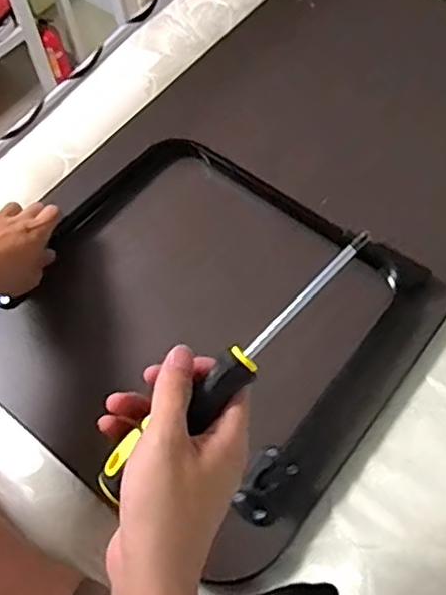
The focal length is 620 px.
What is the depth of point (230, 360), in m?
0.553
